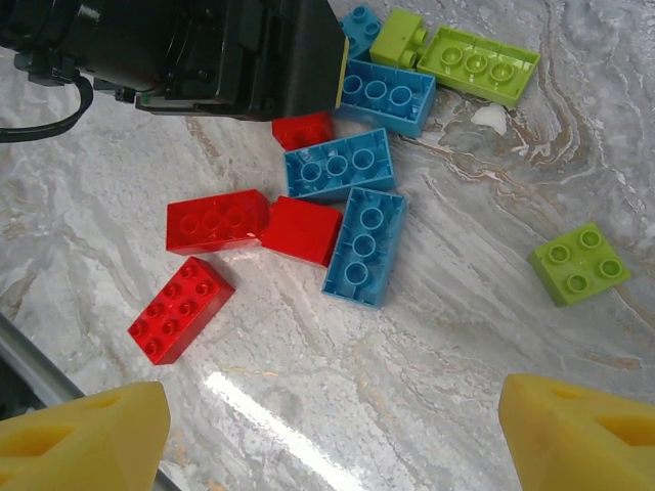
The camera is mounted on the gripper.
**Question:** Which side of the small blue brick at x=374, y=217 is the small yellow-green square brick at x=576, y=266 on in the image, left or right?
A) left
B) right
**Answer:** B) right

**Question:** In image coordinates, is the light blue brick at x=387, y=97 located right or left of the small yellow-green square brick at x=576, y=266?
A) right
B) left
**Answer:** B) left

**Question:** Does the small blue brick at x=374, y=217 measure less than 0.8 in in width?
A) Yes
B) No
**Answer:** B) No

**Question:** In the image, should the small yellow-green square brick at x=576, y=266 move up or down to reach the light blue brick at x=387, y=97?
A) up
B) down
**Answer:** A) up

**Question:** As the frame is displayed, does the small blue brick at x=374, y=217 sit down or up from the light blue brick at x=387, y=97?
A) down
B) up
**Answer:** A) down

